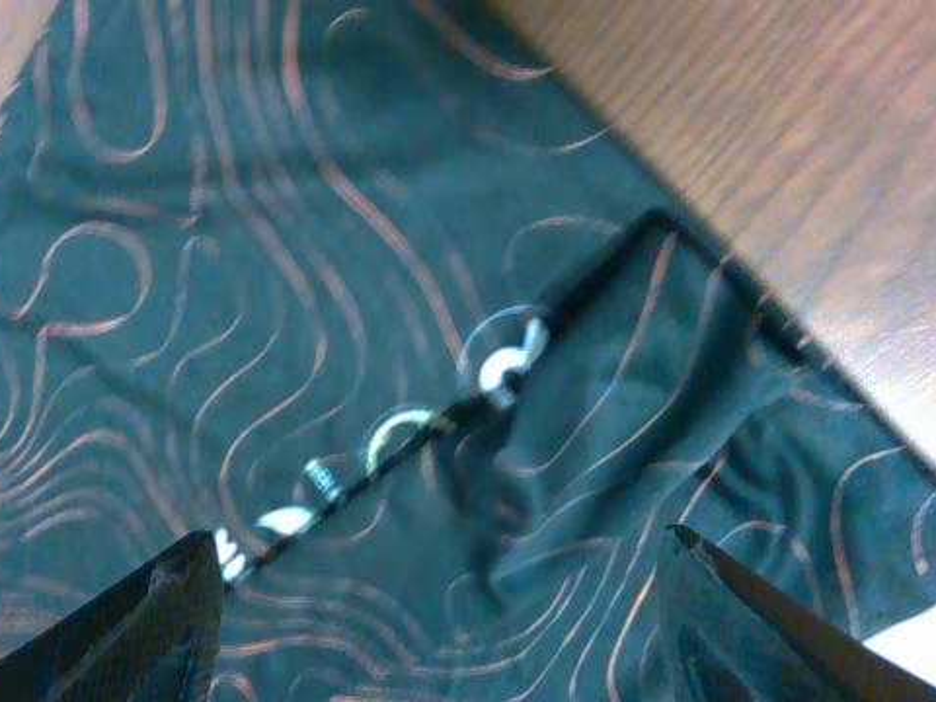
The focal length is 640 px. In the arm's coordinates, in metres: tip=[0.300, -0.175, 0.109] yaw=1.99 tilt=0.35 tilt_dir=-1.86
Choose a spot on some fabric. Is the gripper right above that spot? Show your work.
Fabric: at (289, 182)
Going straight down, the gripper lands at: (533, 385)
Offset right in the picture ≈ -0.085 m
Offset up in the picture ≈ 0.065 m
Picture right, in the arm's axes = (cos(yaw), sin(yaw)) = (cos(1.99), sin(1.99)) = (-0.407, 0.913)
Picture up, in the arm's axes = (-sin(yaw), cos(yaw)) = (-0.913, -0.407)
Move = offset right · picture right + offset up · picture up = -0.085 · (-0.407, 0.913) + 0.065 · (-0.913, -0.407) = (-0.025, -0.104) m
New position = tip + move = (0.300, -0.175) + (-0.025, -0.104) = (0.275, -0.279) m
Length of the move = √((-0.025)² + (-0.104)²) = 0.107 m
Lined up (within 0.02 m)? 0.107 ≥ 0.02, so no
